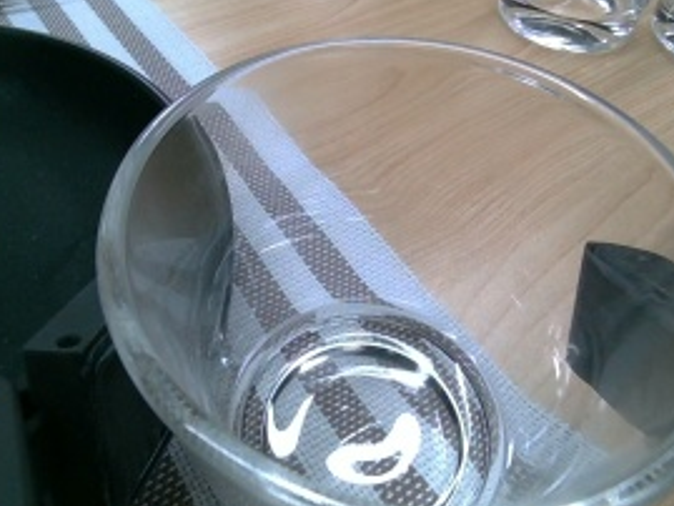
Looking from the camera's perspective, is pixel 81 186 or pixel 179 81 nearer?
pixel 81 186

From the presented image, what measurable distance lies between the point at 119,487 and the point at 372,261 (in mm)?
95

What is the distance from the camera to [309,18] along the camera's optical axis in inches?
9.90

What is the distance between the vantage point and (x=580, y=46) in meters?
0.241

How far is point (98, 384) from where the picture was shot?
7.0 centimetres

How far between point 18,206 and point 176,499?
99mm

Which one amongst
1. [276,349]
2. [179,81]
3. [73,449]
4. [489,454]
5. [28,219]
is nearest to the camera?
[73,449]

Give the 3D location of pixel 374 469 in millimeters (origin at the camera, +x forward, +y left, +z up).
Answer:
(108, -7, -43)

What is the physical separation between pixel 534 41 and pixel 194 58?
0.501 ft

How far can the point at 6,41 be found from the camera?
0.181 meters

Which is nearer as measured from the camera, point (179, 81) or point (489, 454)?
point (489, 454)

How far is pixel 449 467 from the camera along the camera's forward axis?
11.0 cm

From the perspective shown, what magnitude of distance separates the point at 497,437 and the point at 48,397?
8.7 centimetres

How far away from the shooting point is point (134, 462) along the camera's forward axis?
0.267ft

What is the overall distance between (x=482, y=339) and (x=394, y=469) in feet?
0.135

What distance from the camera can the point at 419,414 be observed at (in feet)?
0.393

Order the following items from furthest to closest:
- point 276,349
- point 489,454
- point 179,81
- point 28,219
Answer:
point 179,81, point 28,219, point 276,349, point 489,454

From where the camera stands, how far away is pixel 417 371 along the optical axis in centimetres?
12.9

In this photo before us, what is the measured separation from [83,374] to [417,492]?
67 mm

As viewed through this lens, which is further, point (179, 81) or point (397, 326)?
point (179, 81)

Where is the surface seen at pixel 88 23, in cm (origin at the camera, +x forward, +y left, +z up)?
(24.0, 11.1, 10.3)

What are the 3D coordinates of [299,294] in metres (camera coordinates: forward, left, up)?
(0.148, 0.010, -0.011)

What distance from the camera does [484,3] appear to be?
26.8cm
